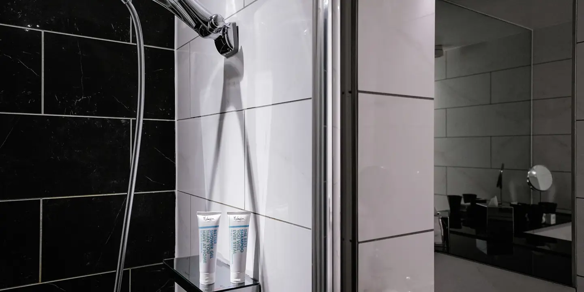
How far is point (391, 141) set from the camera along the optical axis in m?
0.66

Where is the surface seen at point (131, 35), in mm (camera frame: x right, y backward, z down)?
(-484, -1215, -335)

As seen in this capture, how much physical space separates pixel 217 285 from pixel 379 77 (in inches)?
20.2

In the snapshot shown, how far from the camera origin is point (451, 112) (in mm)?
688

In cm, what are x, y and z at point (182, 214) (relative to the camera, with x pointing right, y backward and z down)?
(-34, -125, 21)

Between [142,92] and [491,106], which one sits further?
[142,92]

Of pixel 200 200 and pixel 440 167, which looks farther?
pixel 200 200

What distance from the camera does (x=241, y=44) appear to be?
0.91 meters

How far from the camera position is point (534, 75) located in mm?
655

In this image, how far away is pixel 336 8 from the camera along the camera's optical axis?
65 centimetres

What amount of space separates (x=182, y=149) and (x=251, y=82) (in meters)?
0.49

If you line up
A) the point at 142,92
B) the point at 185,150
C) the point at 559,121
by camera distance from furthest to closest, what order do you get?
1. the point at 185,150
2. the point at 142,92
3. the point at 559,121

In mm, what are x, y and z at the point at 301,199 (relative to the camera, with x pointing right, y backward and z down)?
(17, -703, 94)

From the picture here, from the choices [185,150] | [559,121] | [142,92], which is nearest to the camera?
[559,121]

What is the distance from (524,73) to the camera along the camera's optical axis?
0.66 m

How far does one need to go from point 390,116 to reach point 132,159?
2.27 ft

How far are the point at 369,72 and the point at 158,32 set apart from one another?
0.86 m

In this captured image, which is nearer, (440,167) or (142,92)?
(440,167)

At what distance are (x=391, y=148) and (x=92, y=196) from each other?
891mm

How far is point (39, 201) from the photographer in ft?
3.55

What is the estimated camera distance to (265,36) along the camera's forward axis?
0.82 meters

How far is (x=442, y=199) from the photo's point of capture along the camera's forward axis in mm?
697

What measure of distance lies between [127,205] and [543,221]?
35.8 inches
